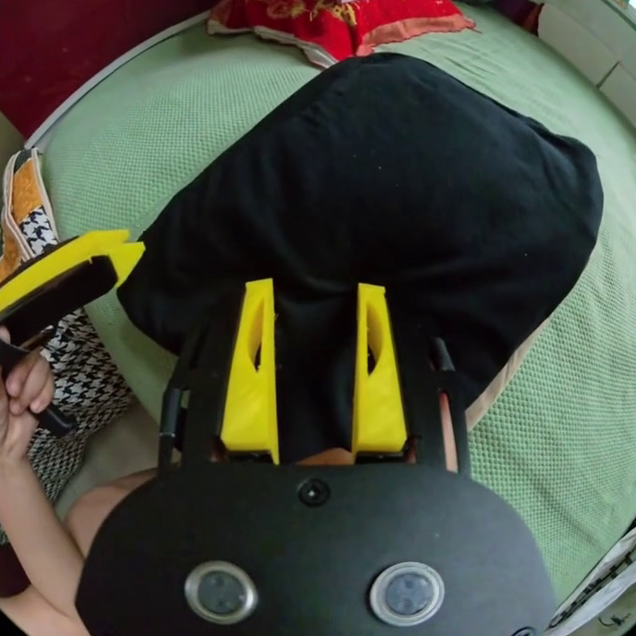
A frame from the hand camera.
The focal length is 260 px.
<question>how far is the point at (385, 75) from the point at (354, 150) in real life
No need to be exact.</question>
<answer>~13 centimeters</answer>
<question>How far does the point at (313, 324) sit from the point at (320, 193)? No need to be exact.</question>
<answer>~10 centimeters</answer>
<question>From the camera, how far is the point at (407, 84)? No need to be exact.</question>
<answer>~19 centimeters</answer>
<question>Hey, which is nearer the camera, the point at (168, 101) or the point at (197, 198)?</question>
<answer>The point at (197, 198)</answer>
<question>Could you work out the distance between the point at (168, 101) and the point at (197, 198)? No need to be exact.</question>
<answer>~36 centimeters</answer>
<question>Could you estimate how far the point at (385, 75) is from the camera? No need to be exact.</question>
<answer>~20 centimeters</answer>
